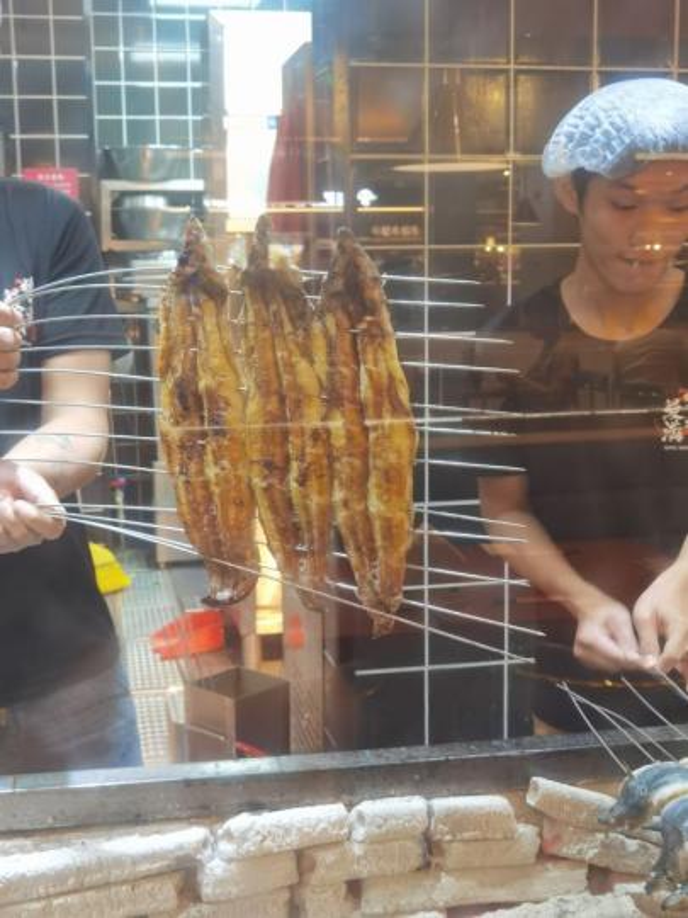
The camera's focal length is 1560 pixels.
Could you tell me how long the eel fillet at (x=381, y=430) is in the real world? (in m) 0.35
How far into the scene is the eel fillet at (x=381, y=430), counting from the camera? (in m) 1.37
